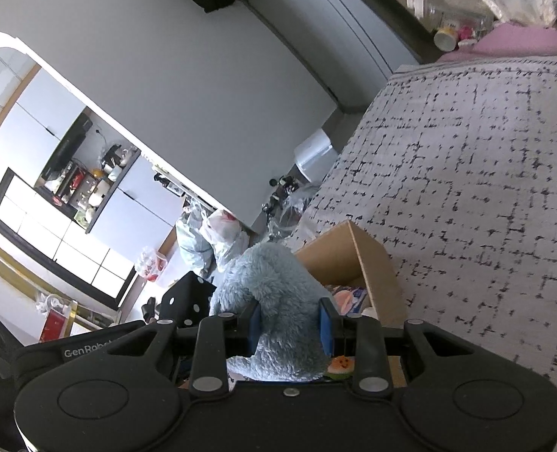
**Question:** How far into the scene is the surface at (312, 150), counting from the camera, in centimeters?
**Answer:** approx. 132.2cm

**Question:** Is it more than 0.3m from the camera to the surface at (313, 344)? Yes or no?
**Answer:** no

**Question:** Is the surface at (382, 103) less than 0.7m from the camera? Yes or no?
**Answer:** yes

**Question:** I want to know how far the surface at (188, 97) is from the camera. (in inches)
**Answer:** approx. 46.0in

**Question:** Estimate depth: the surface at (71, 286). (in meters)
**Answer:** approx. 2.324m

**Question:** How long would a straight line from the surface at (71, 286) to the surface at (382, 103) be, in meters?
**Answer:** approx. 3.111m

